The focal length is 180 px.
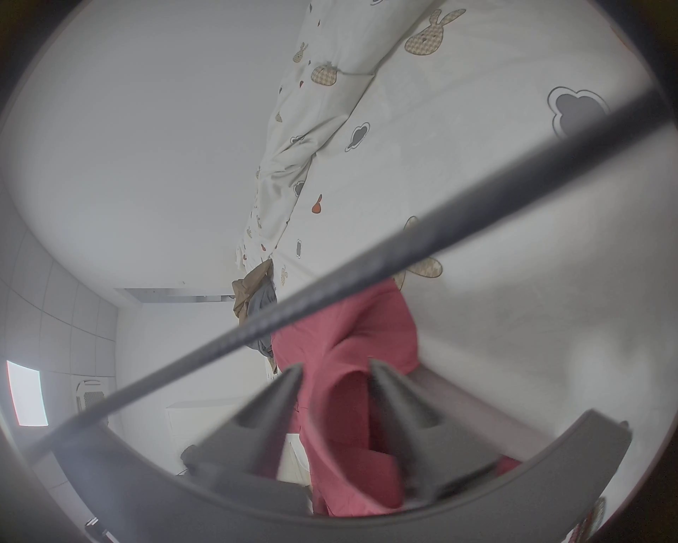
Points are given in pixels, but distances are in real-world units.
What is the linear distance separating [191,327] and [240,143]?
3149 mm

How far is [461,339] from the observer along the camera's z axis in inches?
4.25

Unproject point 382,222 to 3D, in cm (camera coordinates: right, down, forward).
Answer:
(4.4, -5.0, 17.8)

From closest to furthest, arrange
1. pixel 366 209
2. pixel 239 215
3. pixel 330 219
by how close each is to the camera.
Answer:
pixel 366 209, pixel 330 219, pixel 239 215

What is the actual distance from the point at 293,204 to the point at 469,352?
1.562 feet

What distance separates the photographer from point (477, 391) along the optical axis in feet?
0.303

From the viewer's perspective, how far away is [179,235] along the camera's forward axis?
43.58 inches

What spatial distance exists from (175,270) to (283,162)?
1.962m

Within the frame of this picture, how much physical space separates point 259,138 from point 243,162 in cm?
15.9

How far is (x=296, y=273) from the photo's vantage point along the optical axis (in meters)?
0.433

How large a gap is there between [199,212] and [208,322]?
8.432 ft

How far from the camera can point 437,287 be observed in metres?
0.127

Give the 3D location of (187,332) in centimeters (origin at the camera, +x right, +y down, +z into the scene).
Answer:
(-252.6, 100.6, 243.2)

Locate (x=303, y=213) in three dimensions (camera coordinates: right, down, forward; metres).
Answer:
(-0.080, -0.133, 0.397)

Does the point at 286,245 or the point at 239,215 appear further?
the point at 239,215

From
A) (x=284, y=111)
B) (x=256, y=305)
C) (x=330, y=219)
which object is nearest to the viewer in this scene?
(x=330, y=219)

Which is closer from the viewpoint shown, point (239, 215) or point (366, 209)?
point (366, 209)

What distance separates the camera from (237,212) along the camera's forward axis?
1.081m

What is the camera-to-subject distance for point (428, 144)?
0.124 meters

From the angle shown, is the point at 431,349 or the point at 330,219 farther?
the point at 330,219

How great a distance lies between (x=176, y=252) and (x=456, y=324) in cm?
190.9

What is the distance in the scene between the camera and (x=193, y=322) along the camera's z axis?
2.586m

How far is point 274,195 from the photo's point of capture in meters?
0.459
